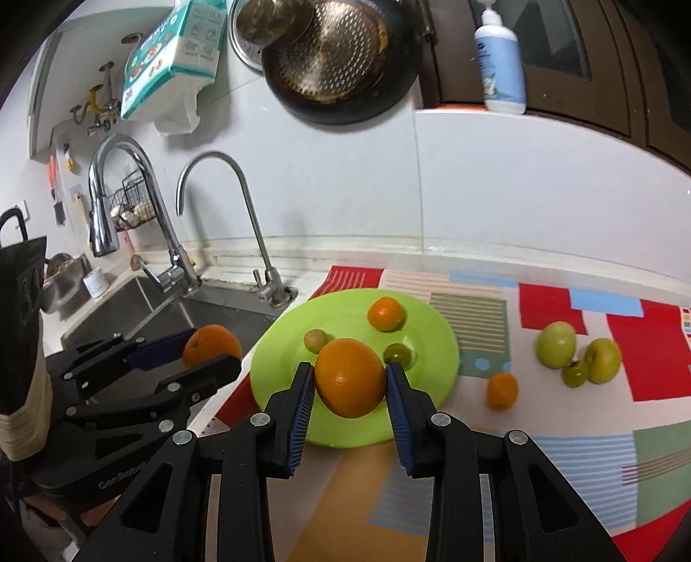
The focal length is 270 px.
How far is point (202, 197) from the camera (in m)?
0.50
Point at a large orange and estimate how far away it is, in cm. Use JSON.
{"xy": [349, 371], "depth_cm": 10.6}
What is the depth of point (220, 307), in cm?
45.9
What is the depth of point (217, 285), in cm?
51.8
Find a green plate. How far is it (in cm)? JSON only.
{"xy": [339, 313], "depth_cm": 33.9}
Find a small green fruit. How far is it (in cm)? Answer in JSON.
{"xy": [555, 346], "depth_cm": 20.7}
